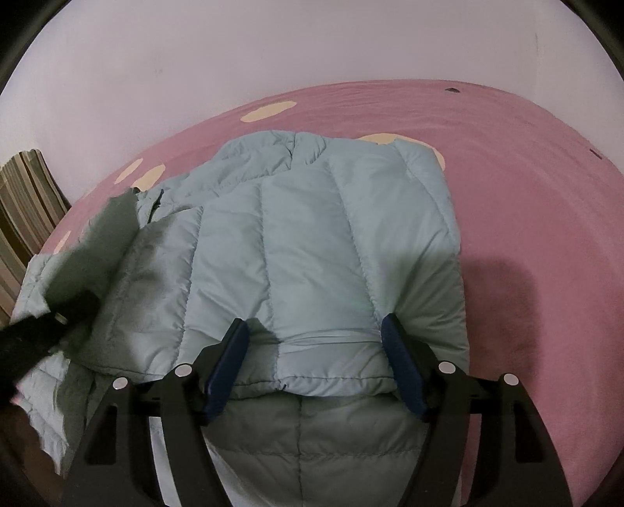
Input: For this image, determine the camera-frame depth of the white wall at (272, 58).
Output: Roughly 40.2 cm.
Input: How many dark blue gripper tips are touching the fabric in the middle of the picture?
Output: Two
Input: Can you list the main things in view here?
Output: There is a pale blue-grey quilted garment, black grippers with dark blue tips, a pink surface with cream spots, a striped item at the left and a pale wall.
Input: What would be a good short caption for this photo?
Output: Grippers holding a quilted jacket
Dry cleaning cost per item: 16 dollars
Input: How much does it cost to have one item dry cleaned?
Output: Dry cleaning one item costs 16 dollars.
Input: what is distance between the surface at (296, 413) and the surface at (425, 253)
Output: About 9.7 cm.
